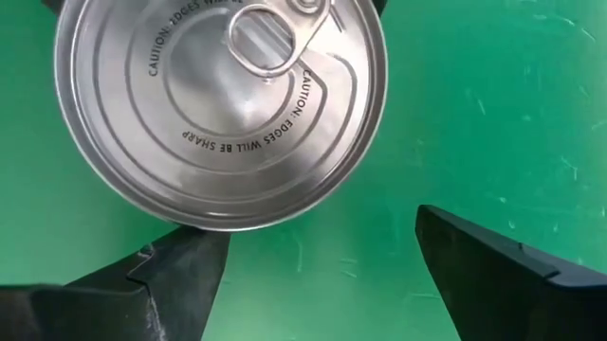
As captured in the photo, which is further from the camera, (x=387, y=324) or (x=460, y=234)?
(x=387, y=324)

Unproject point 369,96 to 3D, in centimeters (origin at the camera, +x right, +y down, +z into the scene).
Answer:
(1.9, -2.1, 8.9)

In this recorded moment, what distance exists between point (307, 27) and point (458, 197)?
97mm

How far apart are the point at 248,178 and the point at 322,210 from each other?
0.047 meters

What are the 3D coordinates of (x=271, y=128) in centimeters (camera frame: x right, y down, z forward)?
(-0.9, -1.2, 9.1)

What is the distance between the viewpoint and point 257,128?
0.296ft

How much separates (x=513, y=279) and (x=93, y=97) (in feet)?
0.367

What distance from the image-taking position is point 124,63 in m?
0.085

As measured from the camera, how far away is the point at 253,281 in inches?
4.76

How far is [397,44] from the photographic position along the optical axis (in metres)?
0.135

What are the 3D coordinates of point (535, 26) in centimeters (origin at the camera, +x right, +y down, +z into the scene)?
(11.1, -6.8, 14.6)

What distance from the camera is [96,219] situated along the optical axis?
0.115 meters

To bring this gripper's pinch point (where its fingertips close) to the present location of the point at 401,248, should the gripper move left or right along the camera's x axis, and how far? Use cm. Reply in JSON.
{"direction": "right", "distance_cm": 3.1}

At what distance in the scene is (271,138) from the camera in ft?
0.296

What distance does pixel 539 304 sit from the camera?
60mm

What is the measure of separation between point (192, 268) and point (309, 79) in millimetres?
60

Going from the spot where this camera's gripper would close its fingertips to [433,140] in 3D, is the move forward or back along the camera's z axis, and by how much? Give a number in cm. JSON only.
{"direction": "forward", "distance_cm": 2.6}

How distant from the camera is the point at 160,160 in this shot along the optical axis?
8.6cm

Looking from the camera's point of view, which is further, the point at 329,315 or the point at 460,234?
the point at 329,315

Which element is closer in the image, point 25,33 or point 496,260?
point 496,260

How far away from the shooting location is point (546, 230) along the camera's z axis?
0.458 ft

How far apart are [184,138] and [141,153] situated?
1.2 cm

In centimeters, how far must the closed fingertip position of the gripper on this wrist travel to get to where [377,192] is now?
3.1

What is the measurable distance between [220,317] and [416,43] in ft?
0.463

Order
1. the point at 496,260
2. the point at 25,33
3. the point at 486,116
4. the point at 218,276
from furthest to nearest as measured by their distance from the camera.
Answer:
the point at 486,116 → the point at 25,33 → the point at 218,276 → the point at 496,260

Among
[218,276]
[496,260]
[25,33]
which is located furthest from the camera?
[25,33]

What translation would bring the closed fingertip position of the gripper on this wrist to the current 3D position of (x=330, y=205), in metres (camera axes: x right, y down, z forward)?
(0.001, -0.004, 0.018)
